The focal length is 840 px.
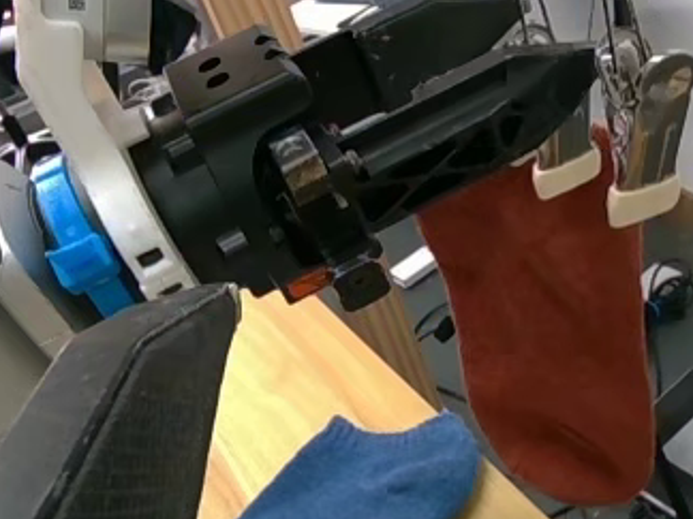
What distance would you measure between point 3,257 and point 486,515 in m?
0.28

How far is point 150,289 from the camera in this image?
0.622 ft

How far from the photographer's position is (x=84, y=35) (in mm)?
172

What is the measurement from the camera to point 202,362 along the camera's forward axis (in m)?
0.10

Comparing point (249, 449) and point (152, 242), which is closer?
point (152, 242)

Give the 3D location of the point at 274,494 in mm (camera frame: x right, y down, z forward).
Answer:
(-35, 120, 442)

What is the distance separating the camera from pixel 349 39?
8.13 inches

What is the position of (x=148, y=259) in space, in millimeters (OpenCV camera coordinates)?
(-42, 0, 191)

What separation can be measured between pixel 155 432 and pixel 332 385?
1.523 feet

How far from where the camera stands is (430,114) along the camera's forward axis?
0.18 meters

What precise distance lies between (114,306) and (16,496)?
0.13 m

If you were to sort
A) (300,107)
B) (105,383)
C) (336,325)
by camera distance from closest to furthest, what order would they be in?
(105,383) → (300,107) → (336,325)

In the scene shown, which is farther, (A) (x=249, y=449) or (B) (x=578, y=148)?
(A) (x=249, y=449)

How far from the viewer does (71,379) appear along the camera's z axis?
7.9 centimetres

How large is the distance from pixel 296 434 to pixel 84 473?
454 mm

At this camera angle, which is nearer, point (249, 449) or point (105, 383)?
point (105, 383)

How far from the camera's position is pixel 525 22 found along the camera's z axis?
0.20 meters

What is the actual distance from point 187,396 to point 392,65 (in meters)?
0.14

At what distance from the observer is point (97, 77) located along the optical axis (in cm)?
18.1

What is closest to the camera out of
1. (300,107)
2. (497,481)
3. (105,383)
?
(105,383)

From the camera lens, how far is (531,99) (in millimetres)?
182

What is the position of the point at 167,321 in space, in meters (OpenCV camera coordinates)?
(-0.018, 0.006, 0.089)
